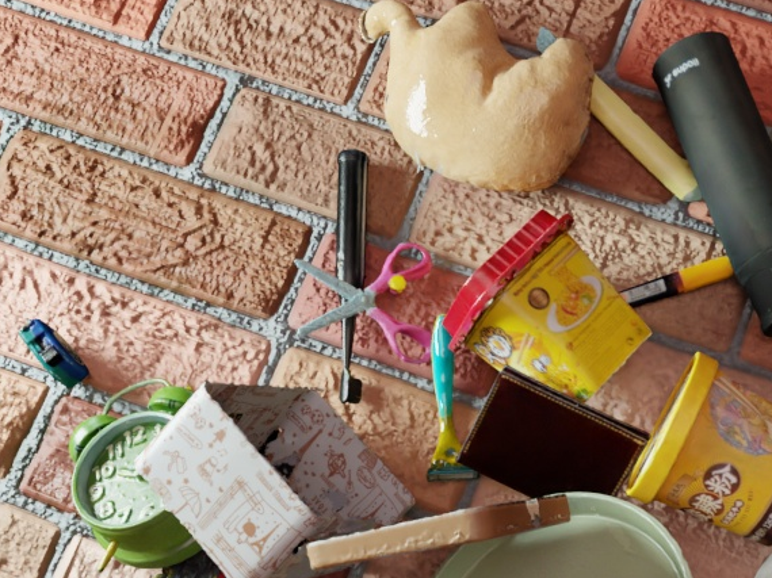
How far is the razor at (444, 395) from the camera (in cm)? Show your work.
Opposite edges: (442, 315), (441, 481)
Actual size across the view: about 13.0 cm
Size in pixels = sqrt((442 - 441)^2 + (481 - 315)^2) = 166 px
Focal length: about 1240 px
Distance = focal length * actual size / size in pixels = 1240 * 13.0 / 166 = 97.1 cm
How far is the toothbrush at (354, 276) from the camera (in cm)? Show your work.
Opposite edges: (352, 148), (347, 404)
Actual size across the view: about 20.7 cm
Size in pixels = sqrt((352 - 347)^2 + (404 - 148)^2) = 256 px
Distance = focal length * actual size / size in pixels = 1240 * 20.7 / 256 = 100.3 cm
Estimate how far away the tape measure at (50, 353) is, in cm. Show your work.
Opposite edges: (26, 325), (80, 382)
Actual size across the view: about 6.3 cm
Size in pixels = sqrt((80 - 26)^2 + (382 - 325)^2) = 79 px
Distance = focal length * actual size / size in pixels = 1240 * 6.3 / 79 = 98.9 cm
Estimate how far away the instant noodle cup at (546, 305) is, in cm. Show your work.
Opposite edges: (449, 335), (572, 217)
Actual size across the view: about 12.9 cm
Size in pixels = sqrt((572 - 449)^2 + (335 - 217)^2) = 170 px
Distance = focal length * actual size / size in pixels = 1240 * 12.9 / 170 = 94.1 cm
